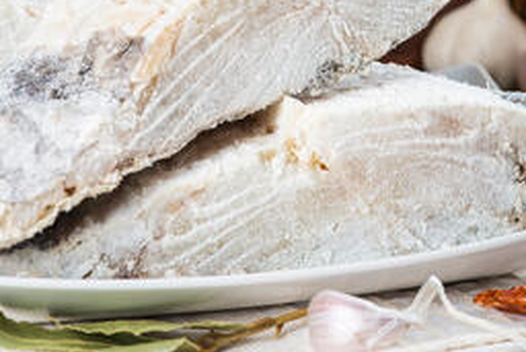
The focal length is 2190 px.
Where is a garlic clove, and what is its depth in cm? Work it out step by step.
Location: (350, 324)
Opposite edges: (309, 322), (405, 330)
Apparent span = sqrt((405 - 309)^2 + (330 - 322)^2) = 96 px
Actual span: about 3.2 cm
Distance = focal length * actual span / apparent span = 2190 * 3.2 / 96 = 73.0 cm
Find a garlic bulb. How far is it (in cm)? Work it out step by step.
Location: (481, 33)
Opposite edges: (426, 68), (514, 15)
Apparent span = sqrt((514 - 426)^2 + (68 - 15)^2) = 103 px
Actual span: about 4.5 cm
Distance = focal length * actual span / apparent span = 2190 * 4.5 / 103 = 95.7 cm
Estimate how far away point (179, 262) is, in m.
0.741
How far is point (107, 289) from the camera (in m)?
0.713
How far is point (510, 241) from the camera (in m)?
0.746
